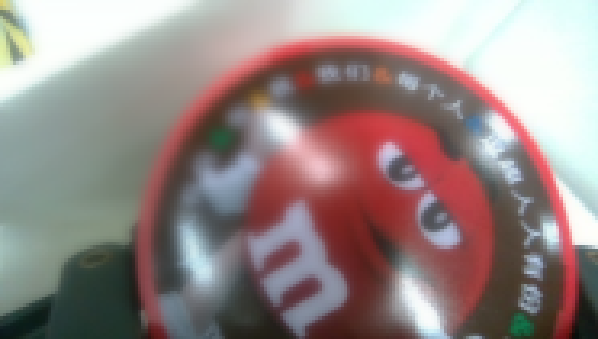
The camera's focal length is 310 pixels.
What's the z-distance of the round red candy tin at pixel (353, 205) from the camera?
4.1 cm
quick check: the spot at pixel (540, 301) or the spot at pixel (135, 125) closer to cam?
the spot at pixel (540, 301)
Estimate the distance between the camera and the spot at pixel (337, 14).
7.1 cm
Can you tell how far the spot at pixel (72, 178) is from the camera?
6.2 cm
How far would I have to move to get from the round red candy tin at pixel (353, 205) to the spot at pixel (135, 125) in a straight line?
4.6 cm
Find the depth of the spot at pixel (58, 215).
6.8 cm
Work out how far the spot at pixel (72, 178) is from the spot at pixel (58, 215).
1.3 cm
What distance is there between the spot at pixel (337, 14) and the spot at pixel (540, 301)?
6.5 cm
